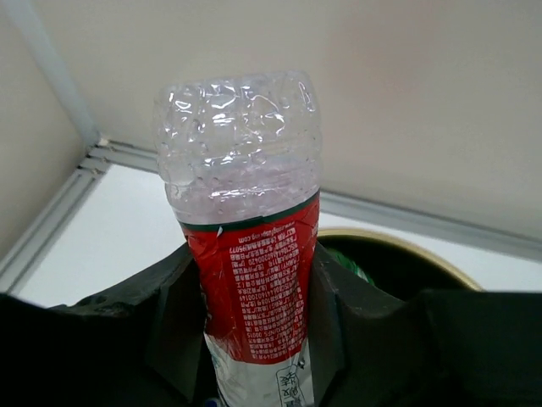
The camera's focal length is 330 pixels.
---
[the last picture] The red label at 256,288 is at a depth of 11.5 centimeters.
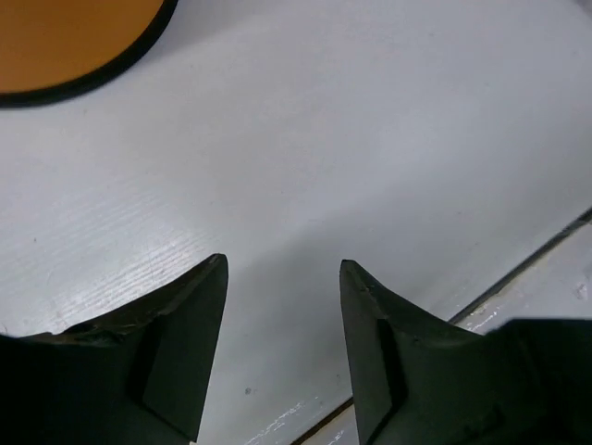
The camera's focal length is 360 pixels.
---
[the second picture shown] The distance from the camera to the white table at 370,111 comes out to 27.8 centimeters.
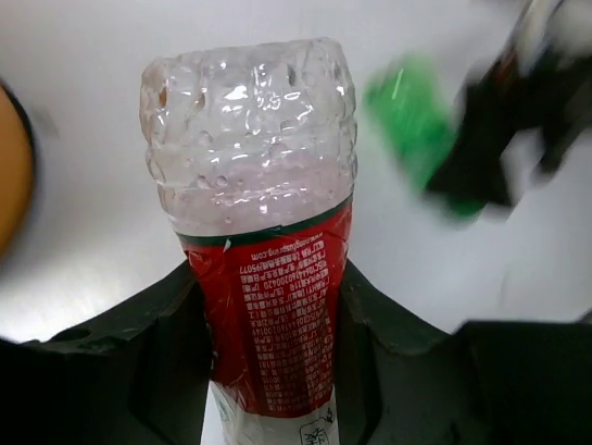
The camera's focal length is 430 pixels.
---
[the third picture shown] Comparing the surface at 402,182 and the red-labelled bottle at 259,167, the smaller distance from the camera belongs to the red-labelled bottle at 259,167.
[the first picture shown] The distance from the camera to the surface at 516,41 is 32.7 centimeters.
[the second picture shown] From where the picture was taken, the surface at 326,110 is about 27.2 centimeters away.
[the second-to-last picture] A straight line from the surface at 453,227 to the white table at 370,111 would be 11.0 centimeters long.
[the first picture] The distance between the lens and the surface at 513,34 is 32.3 centimeters.
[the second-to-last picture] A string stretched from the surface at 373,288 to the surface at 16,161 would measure 24.0 centimeters.
